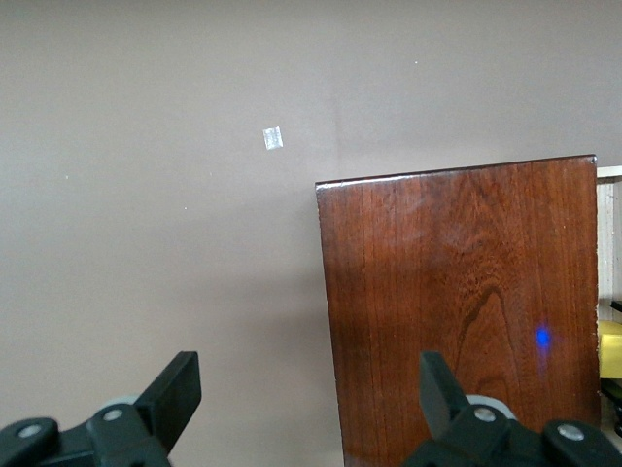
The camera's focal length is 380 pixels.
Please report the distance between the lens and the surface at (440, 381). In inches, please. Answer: 4.9
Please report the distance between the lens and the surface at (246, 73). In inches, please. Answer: 21.3
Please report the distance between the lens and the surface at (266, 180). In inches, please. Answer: 22.0
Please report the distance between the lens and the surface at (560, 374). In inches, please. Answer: 14.2
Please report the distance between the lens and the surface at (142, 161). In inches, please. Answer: 22.0
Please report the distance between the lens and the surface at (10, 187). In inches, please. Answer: 22.4
